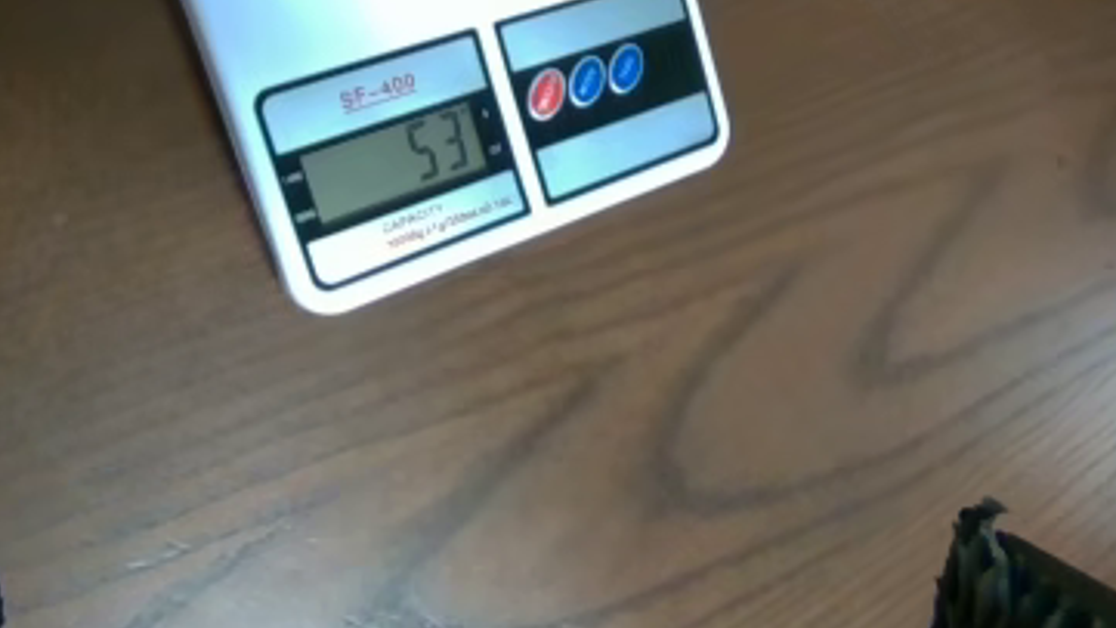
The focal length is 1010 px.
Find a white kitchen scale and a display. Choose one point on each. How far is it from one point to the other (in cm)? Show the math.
White kitchen scale: at (446, 20), depth ≈ 28.2 cm
Display: at (418, 153), depth ≈ 27.9 cm
Gap in the image plane ≈ 3.8 cm
Depth gap = 28.2 − 27.9 = 0.3 cm
Straight-line distance = √(gap in the image plane² + depth gap²) = √(3.8² + 0.3²) = 3.8 cm
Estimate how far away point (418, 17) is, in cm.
27.9
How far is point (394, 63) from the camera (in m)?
0.275
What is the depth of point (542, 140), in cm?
29.5
